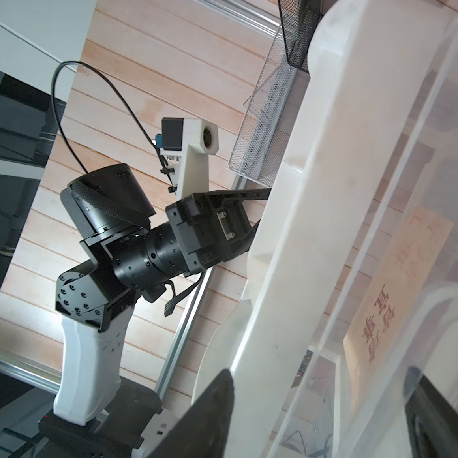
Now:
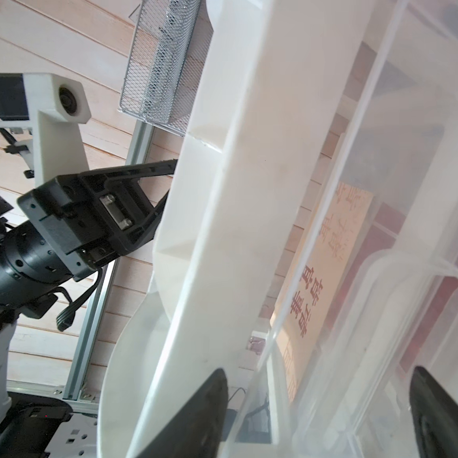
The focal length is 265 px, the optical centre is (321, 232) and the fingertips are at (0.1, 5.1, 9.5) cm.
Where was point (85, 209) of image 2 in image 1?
[206, 220]
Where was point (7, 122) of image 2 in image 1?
[166, 152]
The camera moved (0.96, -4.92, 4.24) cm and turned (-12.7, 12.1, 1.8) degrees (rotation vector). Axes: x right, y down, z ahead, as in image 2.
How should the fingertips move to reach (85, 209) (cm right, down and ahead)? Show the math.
In image 1: (206, 220)
Lens distortion: small
With the camera's turn undone = (206, 220) rotated by (12.7, -12.1, -1.8) degrees = (124, 159)
Parallax in y = 159 − 209 = -50 px
Pixels from centre = 159 − 232 = -73 px
Depth = (focal length × move down − pixels from centre × move ahead) / parallax = (265 × (-4.92) − (-73) × 4.24) / (-50) = (-1303.8 − (-309.52)) / (-50) = -994.28 / (-50) = 19.9 cm
Right of the camera = (x − centre x) × depth / focal length = (85 − 321) × 19.9 / 265 = -17.7 cm
Down from the camera = (y − centre y) × depth / focal length = (209 − 232) × 19.9 / 265 = -1.7 cm
From the fingertips = (right, down, depth) − fingertips = (-17.7, -1.7, 19.9) − (0.1, 5.1, 9.5) = (-17.8, -6.8, 10.4) cm
Would closing now pinch that exact spot? no
